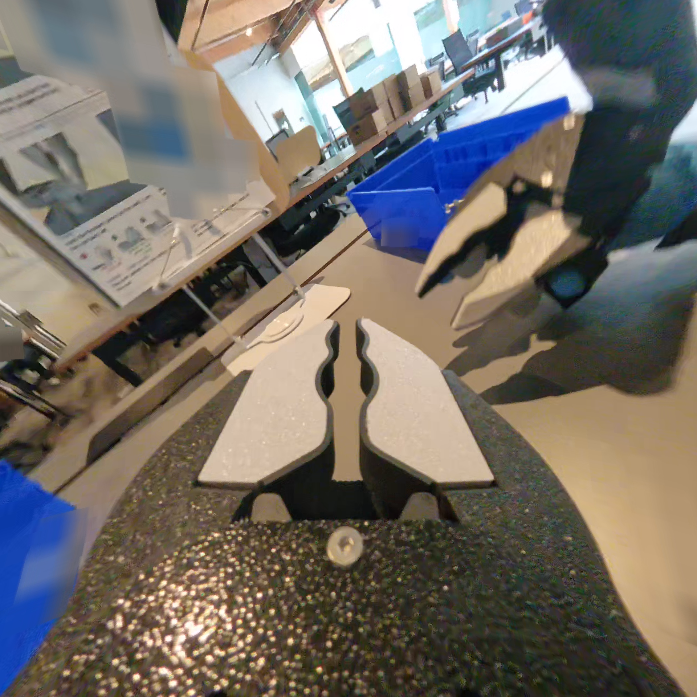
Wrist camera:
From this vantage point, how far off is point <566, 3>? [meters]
Somewhere near 0.122 m.
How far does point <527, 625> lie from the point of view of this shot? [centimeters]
Close to 4.1 cm.
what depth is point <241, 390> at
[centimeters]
8.6 cm, roughly.
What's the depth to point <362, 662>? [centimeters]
Somewhere near 3.8 cm.
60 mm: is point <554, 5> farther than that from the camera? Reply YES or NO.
YES
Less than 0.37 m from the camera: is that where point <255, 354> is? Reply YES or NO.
NO
